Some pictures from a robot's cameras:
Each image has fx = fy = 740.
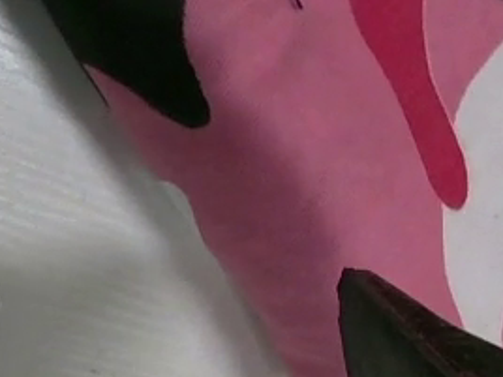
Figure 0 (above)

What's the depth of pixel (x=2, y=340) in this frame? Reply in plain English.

As far as I can tell, pixel (x=2, y=340) is 15.6 centimeters from the camera.

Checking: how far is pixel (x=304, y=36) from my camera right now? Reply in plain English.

Pixel (x=304, y=36) is at a depth of 15.1 centimeters.

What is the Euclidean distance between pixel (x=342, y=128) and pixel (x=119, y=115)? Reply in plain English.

The Euclidean distance from pixel (x=342, y=128) to pixel (x=119, y=115) measures 4.7 centimeters.

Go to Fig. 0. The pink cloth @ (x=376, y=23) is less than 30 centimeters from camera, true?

yes

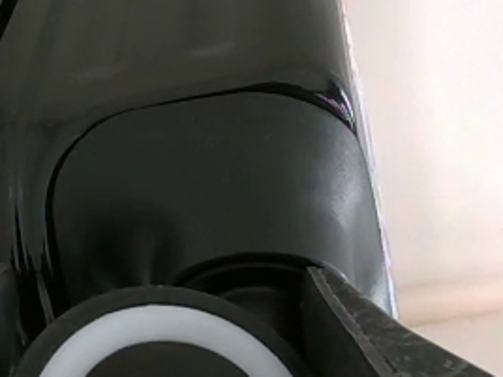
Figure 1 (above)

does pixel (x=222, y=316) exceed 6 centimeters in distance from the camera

yes

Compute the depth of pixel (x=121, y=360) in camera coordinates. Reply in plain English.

The camera is separated from pixel (x=121, y=360) by 11.3 centimeters.

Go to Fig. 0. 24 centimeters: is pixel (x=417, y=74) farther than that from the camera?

no

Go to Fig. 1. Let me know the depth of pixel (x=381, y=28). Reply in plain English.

Measured from the camera, pixel (x=381, y=28) is 60.9 centimeters away.

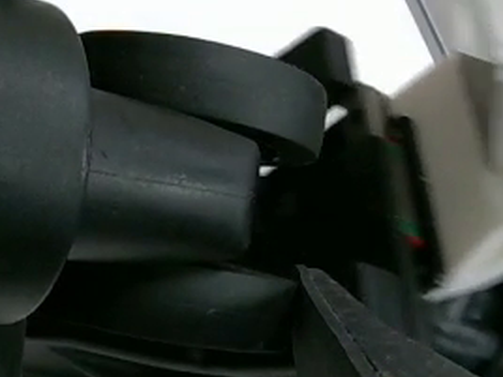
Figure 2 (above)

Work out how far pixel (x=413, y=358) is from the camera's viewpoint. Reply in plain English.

Seen from the camera, pixel (x=413, y=358) lies at a depth of 9.5 centimeters.

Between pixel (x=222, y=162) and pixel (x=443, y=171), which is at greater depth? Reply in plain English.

Of pixel (x=222, y=162) and pixel (x=443, y=171), the one farther from the camera is pixel (x=443, y=171).

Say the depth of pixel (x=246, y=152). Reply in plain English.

From where the picture was taken, pixel (x=246, y=152) is about 12.9 centimeters away.

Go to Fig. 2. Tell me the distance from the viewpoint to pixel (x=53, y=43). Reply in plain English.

The camera is separated from pixel (x=53, y=43) by 9.6 centimeters.

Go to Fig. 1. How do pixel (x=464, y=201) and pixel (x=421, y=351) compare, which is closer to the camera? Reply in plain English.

Looking at pixel (x=464, y=201) and pixel (x=421, y=351), what sits nearer the lens is pixel (x=421, y=351).

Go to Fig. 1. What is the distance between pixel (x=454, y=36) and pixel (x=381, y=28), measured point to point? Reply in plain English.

The segment joining pixel (x=454, y=36) and pixel (x=381, y=28) has a length of 6.4 centimeters.

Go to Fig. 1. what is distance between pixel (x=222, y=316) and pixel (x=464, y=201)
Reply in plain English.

Pixel (x=222, y=316) and pixel (x=464, y=201) are 76.5 centimeters apart.

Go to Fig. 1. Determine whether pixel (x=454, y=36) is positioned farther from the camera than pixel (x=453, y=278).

no

